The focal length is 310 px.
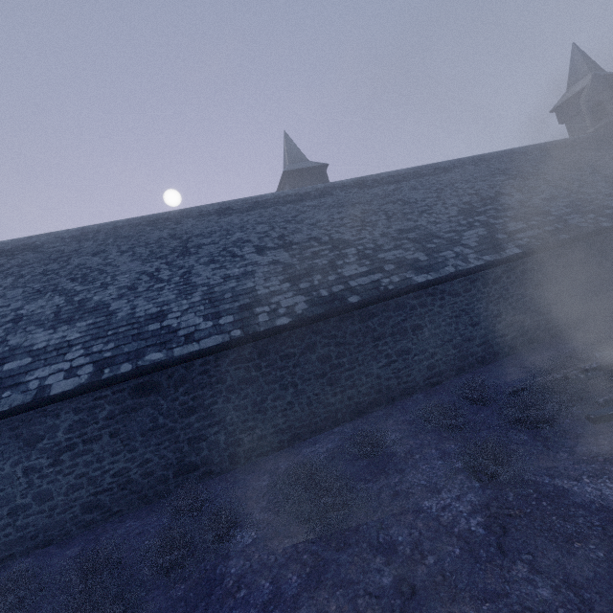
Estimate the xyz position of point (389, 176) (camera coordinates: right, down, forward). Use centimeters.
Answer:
(439, -687, 1623)

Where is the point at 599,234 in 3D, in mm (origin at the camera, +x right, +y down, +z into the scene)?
(10032, -2479, 10508)

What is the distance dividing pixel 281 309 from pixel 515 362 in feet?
22.1

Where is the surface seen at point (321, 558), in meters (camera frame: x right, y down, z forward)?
(0.18, 3.13, 3.80)

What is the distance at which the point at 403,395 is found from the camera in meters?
8.34

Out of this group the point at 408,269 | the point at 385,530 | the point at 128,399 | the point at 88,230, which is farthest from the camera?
the point at 88,230

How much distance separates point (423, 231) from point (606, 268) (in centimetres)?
634

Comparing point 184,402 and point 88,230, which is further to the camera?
point 88,230

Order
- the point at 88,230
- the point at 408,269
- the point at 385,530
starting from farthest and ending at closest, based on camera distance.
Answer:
the point at 88,230
the point at 408,269
the point at 385,530

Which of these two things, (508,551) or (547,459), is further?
(547,459)

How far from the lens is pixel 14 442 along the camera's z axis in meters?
6.18

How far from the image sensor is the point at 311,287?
28.6ft

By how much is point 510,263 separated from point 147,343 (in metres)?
10.7

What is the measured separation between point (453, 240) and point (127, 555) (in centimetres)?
1153

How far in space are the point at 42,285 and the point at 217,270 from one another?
5.31 metres

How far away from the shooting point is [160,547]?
4.52 m

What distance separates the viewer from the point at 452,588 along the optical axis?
2.97 meters

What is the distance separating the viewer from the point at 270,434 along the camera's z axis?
7391 mm

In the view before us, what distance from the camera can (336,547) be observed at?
12.8ft

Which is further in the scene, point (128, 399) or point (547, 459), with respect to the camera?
point (128, 399)

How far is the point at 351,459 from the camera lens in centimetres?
601

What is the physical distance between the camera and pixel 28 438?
6.24 m

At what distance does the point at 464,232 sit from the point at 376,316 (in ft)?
17.4
